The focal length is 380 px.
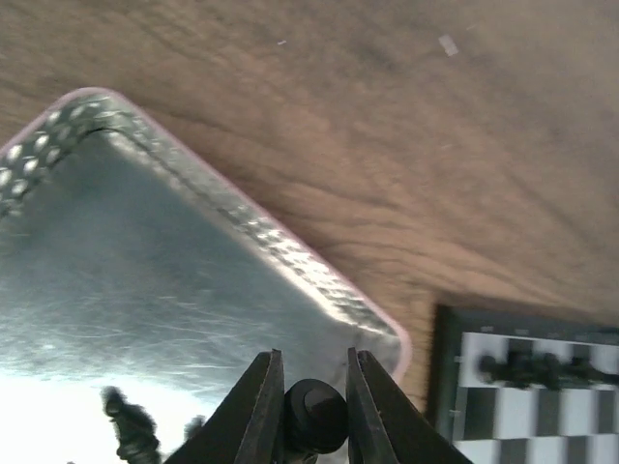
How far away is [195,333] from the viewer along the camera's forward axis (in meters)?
0.181

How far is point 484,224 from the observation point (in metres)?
0.265

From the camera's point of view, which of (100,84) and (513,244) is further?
(513,244)

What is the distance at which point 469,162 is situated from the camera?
0.862 feet

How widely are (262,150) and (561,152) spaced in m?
0.250

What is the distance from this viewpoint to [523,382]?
0.247 meters

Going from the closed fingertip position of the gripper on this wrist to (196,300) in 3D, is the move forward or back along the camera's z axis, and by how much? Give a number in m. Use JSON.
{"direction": "forward", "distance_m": 0.087}

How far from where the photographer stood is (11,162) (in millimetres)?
127

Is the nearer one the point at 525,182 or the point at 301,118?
the point at 301,118

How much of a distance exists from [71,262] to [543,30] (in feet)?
1.213

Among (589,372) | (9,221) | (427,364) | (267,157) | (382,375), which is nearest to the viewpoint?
(382,375)

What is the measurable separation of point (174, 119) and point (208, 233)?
5.9 centimetres

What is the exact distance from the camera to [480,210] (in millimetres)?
264

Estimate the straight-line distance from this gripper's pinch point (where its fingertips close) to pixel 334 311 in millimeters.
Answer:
116

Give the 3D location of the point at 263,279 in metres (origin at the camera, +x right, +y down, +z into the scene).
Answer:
(-0.026, 0.023, 0.196)

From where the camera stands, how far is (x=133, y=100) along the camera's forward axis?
0.589ft

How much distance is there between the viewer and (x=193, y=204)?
0.185 metres

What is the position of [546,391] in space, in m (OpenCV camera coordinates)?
(0.159, 0.107, 0.256)

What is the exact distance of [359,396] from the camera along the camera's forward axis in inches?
2.72

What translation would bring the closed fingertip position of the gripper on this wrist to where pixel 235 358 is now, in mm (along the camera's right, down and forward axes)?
(-39, 26, 93)

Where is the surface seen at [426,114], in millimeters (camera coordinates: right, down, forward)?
(75, -80, 250)

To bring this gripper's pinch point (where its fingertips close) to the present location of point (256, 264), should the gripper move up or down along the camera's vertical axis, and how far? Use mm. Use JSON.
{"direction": "up", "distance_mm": 20}

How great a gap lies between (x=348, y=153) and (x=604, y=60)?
285 millimetres

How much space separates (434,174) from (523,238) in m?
0.092

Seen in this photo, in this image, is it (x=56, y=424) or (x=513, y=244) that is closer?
(x=56, y=424)

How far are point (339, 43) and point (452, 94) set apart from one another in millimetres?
88

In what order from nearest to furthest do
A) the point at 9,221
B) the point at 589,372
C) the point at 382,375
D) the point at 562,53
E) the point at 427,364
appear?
the point at 382,375
the point at 9,221
the point at 427,364
the point at 589,372
the point at 562,53
